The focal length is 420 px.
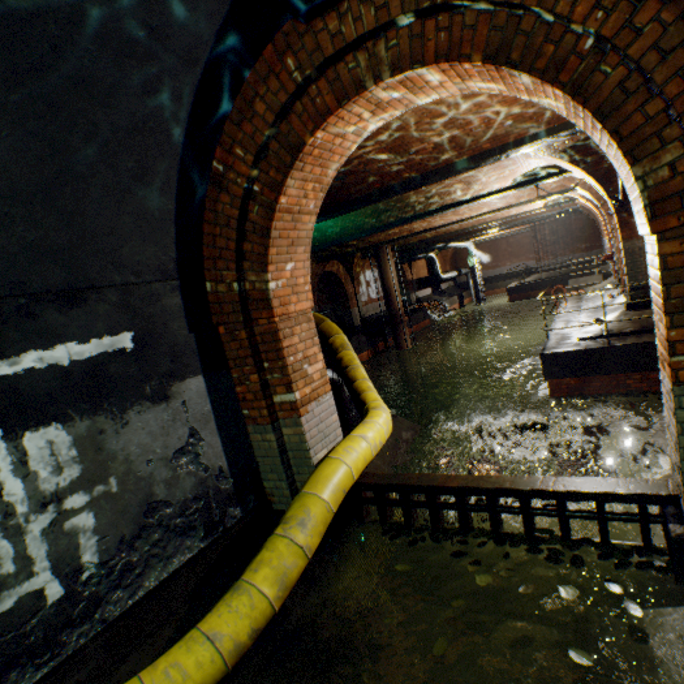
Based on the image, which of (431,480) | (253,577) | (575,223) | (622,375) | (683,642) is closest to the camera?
(683,642)

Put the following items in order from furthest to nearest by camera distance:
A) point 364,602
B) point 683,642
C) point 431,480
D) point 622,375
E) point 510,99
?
point 622,375, point 510,99, point 431,480, point 364,602, point 683,642

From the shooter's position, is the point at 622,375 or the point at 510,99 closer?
the point at 510,99

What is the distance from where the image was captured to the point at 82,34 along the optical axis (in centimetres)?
262

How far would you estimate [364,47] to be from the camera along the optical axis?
126 inches

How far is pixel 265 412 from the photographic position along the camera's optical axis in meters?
4.41

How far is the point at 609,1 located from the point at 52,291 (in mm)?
3982

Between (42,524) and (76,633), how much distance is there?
0.86m

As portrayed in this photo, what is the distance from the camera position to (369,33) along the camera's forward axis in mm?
3060

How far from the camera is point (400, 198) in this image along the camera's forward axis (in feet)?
39.0

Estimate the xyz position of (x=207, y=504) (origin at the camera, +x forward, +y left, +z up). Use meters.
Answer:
(4.12, 1.31, -1.61)

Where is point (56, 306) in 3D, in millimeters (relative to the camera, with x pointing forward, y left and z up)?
(3202, 2082, 248)

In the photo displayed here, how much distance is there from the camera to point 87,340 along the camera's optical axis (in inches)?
133

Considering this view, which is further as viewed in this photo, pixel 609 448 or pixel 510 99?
pixel 510 99

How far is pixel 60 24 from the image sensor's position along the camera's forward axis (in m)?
2.52

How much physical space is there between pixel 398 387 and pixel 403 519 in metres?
18.6

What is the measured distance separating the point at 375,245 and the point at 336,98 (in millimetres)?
16672

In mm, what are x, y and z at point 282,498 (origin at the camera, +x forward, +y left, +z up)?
(4574, 648, -1736)

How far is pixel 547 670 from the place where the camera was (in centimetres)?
265

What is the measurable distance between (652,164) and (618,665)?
3.09 m

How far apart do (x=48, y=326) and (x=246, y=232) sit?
5.98ft

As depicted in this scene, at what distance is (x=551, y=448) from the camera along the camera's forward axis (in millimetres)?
14872
